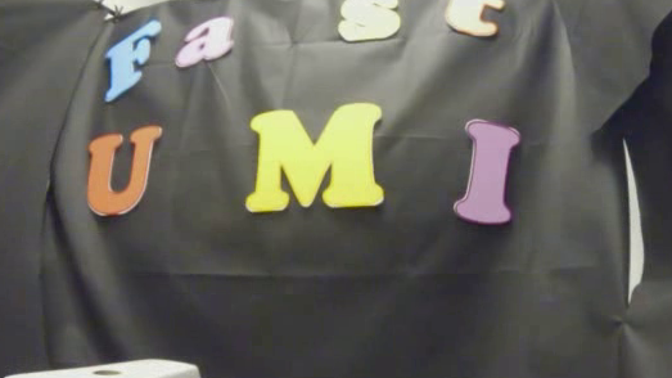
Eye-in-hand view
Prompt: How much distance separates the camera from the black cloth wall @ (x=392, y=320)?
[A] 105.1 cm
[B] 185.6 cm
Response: [A] 105.1 cm

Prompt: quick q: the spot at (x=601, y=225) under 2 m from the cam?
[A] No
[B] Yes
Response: [B] Yes

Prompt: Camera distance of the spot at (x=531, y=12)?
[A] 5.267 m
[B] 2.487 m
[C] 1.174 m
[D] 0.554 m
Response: [C] 1.174 m

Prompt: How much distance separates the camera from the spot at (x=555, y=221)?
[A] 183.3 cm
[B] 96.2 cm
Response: [B] 96.2 cm

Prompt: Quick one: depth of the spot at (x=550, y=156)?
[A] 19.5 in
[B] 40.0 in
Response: [B] 40.0 in

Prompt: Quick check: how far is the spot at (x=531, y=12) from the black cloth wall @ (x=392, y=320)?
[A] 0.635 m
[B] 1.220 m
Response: [B] 1.220 m

